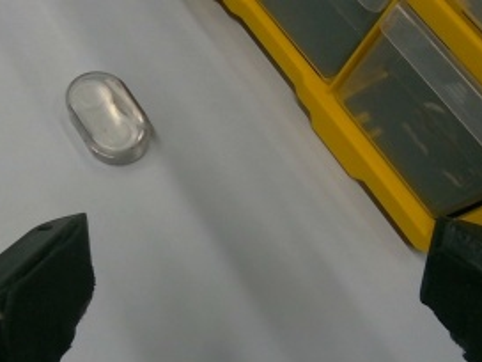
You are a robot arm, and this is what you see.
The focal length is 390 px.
width of the case at pixel (108, 116)? -> Maybe 1.6 inches.
What's farther from the viewpoint: the case at pixel (108, 116) or the organizer at pixel (337, 107)? -> The organizer, I'd say.
What's the overall length of the case at pixel (108, 116)? -> 2.6 inches, roughly.
